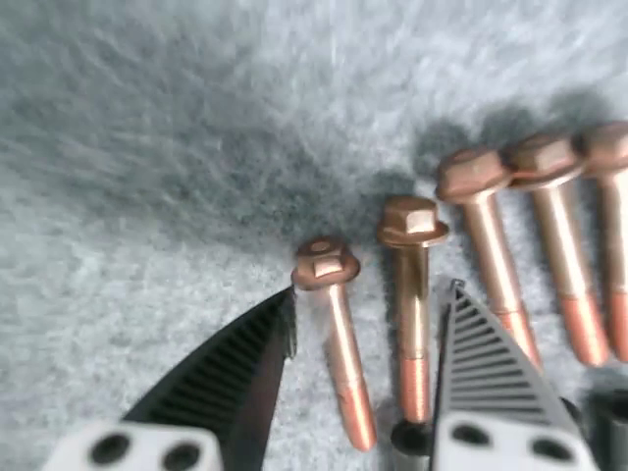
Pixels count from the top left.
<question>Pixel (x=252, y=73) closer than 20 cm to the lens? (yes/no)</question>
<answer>yes</answer>
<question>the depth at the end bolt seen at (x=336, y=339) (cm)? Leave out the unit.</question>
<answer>14.1</answer>
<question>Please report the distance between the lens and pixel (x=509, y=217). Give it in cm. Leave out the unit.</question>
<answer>13.4</answer>
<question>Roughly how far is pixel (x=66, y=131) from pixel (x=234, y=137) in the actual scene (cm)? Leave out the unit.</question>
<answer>4.9</answer>
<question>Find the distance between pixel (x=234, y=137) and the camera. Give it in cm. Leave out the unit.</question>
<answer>12.8</answer>
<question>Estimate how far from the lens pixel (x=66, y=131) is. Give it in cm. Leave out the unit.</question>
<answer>12.9</answer>
